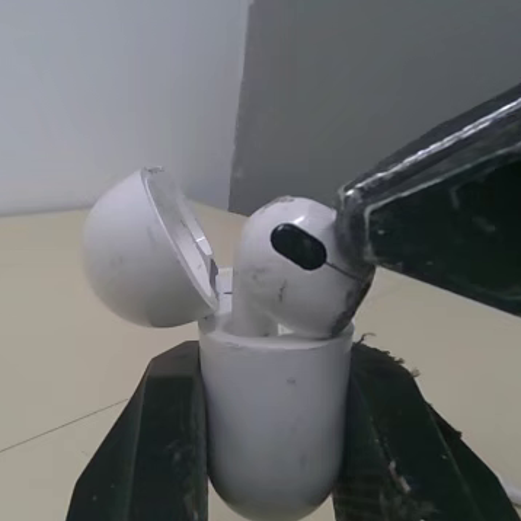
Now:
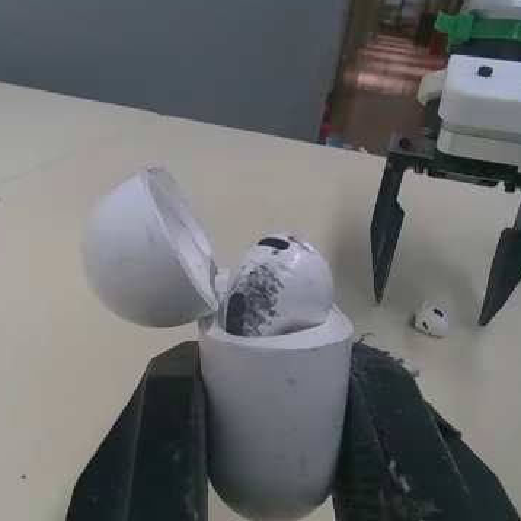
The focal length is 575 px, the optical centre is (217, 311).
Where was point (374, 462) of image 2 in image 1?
on the gripper
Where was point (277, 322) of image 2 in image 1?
moved
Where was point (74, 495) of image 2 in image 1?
on the gripper
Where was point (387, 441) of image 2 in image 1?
on the gripper
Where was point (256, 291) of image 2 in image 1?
moved
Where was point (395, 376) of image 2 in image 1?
on the gripper
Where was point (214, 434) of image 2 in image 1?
on the gripper
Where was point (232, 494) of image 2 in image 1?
on the gripper
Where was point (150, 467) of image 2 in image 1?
on the gripper
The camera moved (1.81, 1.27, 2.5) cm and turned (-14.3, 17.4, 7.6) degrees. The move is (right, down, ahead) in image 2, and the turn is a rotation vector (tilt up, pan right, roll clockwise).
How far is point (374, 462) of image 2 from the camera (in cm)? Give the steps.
In image 1: it moves with the camera, so can't triangulate
Depth ≈ 6.5 cm
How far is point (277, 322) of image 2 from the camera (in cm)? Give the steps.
In image 1: it moved, so can't triangulate
Depth ≈ 7.2 cm
